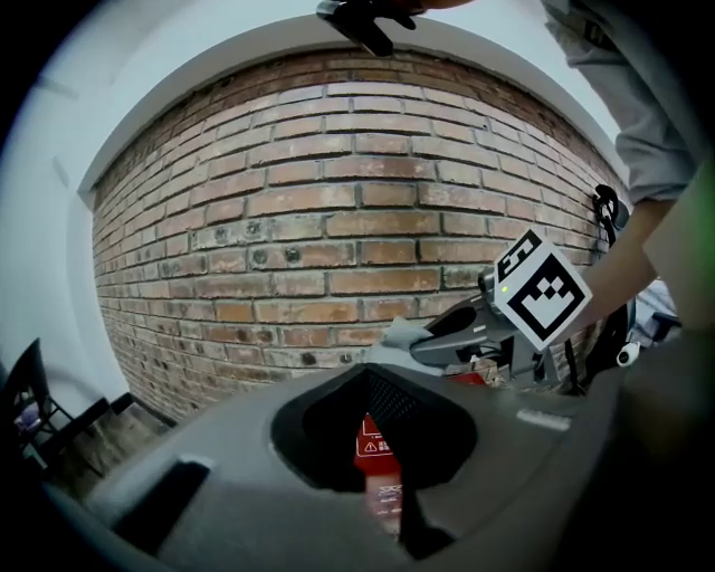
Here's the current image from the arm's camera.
I want to know how far point (311, 284) is from the camera. No need to be exact. -> 338 mm
Can you tell how far point (461, 278) is from the camera? No need to be exact. -> 343 mm
From the camera, how far is point (381, 313)? No need to be exact. -> 351 mm
How far is point (446, 151) from me, looking through this camera? No need to be exact. -> 297 mm
Depth reading at point (374, 130)? No need to be exact. -> 289 mm
Find the distance between point (379, 177) and the camera. No need to be exact. -> 307 mm
What's the as-the-crow-flies distance from point (381, 313) to point (461, 278)? No need to be exact. -> 196 mm
Not the pixel distance, the real one: how far is point (311, 284) from point (457, 139)? No need to be exact. -> 478 mm
